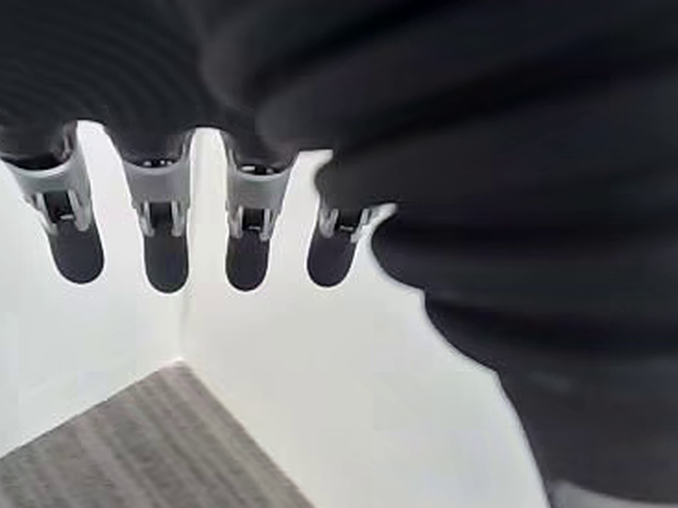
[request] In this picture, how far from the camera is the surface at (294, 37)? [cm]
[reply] That's 5.8 centimetres.
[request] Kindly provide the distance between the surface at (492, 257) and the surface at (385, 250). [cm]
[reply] roughly 1.4 centimetres
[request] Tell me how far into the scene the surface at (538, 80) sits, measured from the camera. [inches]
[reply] Around 2.1 inches.
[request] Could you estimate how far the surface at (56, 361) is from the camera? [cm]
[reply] That's 59.7 centimetres.
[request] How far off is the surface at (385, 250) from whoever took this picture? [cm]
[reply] The depth is 7.5 centimetres.
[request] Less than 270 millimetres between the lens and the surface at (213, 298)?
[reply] no
